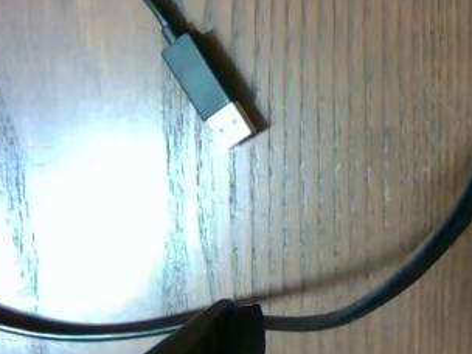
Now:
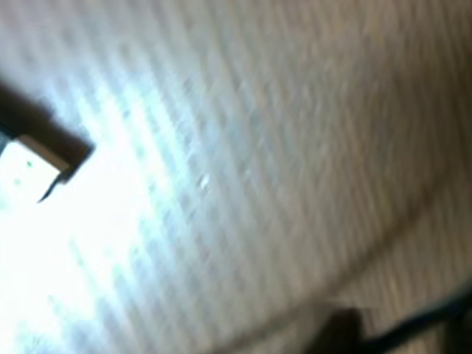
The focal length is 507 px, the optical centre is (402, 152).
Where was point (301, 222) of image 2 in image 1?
[395, 218]
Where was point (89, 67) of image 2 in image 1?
[291, 69]
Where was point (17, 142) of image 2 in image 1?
[232, 104]
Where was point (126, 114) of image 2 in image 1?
[302, 105]
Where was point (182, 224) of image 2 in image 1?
[313, 192]
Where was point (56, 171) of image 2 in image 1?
[248, 131]
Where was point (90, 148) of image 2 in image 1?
[273, 121]
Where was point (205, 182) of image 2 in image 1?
[339, 167]
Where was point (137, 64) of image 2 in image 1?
[322, 75]
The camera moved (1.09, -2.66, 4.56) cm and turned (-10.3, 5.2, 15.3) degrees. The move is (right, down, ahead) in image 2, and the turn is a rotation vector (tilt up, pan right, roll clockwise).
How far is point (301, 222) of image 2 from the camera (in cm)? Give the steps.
Same point in image 1: (395, 218)
Lens distortion: small
Without the rotation = (395, 218) rotated by (10.3, -5.2, -15.3) degrees = (355, 133)
Shift in y = 133 - 222 = -89 px
Pixels from centre = 133 - 152 = -19 px
Depth = (focal length · move down - pixels from centre · move ahead) / shift = (507 · (-2.66) - (-19) · 4.56) / (-89) = (-1348.62 - (-86.64)) / (-89) = -1261.98 / (-89) = 14.2 cm
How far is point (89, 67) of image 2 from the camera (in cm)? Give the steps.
Same point in image 1: (291, 69)
Lens distortion: small
Without the rotation = (291, 69) rotated by (10.3, -5.2, -15.3) degrees = (204, 11)
Shift in x = 204 - 89 = 115 px
Pixels from centre = 204 - 402 = -198 px
Depth = (focal length · move right - pixels from centre · move ahead) / shift = (507 · 1.09 - (-198) · 4.56) / 115 = (552.63 - (-902.88)) / 115 = 1455.51 / 115 = 12.7 cm
